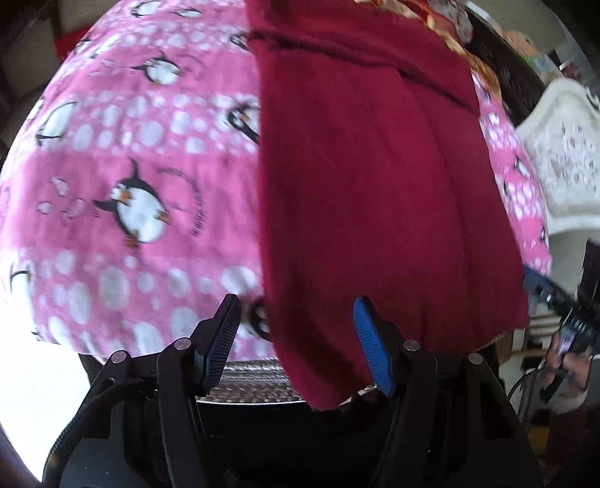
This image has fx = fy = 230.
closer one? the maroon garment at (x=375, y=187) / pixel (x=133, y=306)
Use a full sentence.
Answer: Between the maroon garment at (x=375, y=187) and pixel (x=133, y=306), the one closer to the camera is pixel (x=133, y=306).
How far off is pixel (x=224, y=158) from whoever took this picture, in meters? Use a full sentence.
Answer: Measured from the camera, pixel (x=224, y=158) is 0.142 meters away.
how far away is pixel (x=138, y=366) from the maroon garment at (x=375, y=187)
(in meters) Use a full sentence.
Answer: Pixel (x=138, y=366) lies at a distance from the maroon garment at (x=375, y=187) of about 0.176 meters.
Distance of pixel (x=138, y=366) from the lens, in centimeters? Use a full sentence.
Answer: Seen from the camera, pixel (x=138, y=366) lies at a depth of 6.2 centimeters.
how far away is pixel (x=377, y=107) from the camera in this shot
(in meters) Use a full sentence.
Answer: In this image, the depth of pixel (x=377, y=107) is roughly 0.190 meters.
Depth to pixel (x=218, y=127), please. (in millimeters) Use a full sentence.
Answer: Along the camera's viewing axis, pixel (x=218, y=127) is 147 millimeters out.
